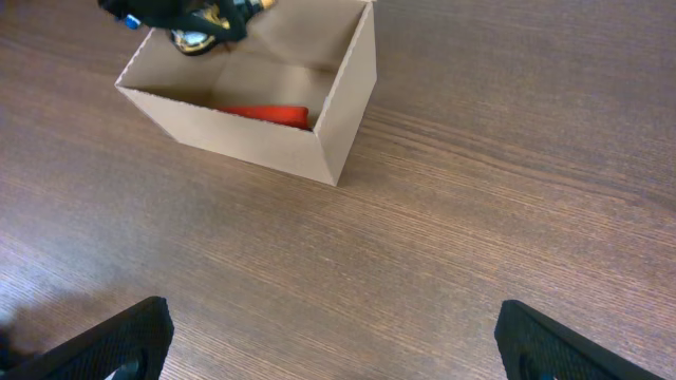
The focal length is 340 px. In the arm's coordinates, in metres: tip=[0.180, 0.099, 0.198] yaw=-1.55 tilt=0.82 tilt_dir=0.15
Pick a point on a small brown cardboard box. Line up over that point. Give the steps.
Small brown cardboard box: pixel (301, 63)
Going straight down, the gripper lands at: (369, 322)
Offset right in the image ≈ -0.069 m
Offset up in the image ≈ 0.278 m
Image right, in the arm's axes = (cos(yaw), sin(yaw)) = (cos(-1.55), sin(-1.55)) = (0.021, -1.000)
Image up, in the arm's axes = (-sin(yaw), cos(yaw)) = (1.000, 0.021)
Move = offset right * image right + offset up * image up = -0.069 * (0.021, -1.000) + 0.278 * (1.000, 0.021) = (0.277, 0.075) m
Target = tip + move = (0.180, 0.099) + (0.277, 0.075) = (0.457, 0.174) m
Length of the move = sqrt(0.277^2 + 0.075^2) = 0.287 m
Already lined up (within 0.02 m)? 0.287 >= 0.02, so no
